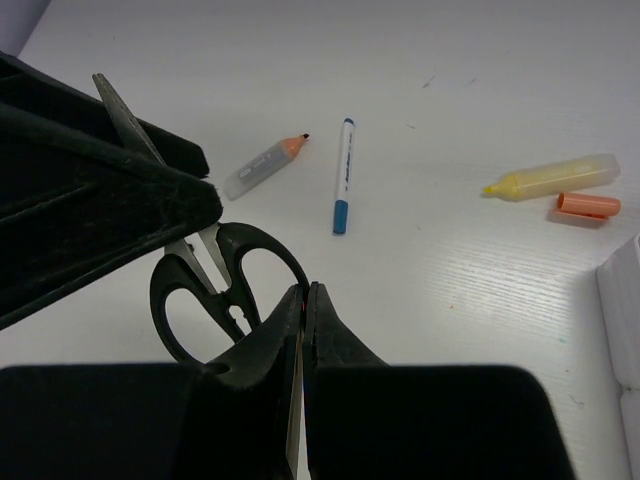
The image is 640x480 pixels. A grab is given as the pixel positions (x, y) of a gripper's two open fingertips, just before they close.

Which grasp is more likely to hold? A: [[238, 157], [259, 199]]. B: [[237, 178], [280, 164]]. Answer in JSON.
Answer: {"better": "A", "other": "too_narrow"}

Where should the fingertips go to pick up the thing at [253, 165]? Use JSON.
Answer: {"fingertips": [[256, 145], [275, 188]]}

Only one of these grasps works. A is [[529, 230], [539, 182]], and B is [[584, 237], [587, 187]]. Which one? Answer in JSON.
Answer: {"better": "B", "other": "misses"}

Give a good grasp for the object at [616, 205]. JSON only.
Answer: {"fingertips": [[578, 233], [587, 189]]}

